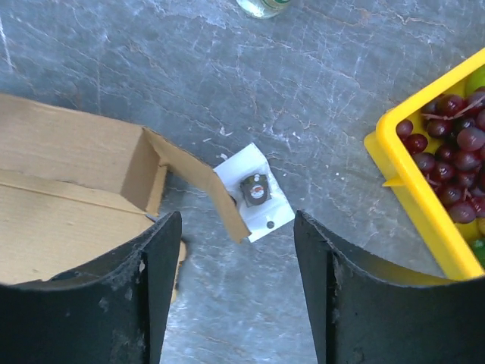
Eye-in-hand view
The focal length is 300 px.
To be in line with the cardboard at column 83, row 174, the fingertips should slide 9.3 centimeters left.
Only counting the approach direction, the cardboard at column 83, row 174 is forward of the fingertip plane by 3.8 centimeters.
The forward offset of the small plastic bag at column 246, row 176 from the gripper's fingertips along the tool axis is 10.3 centimeters.
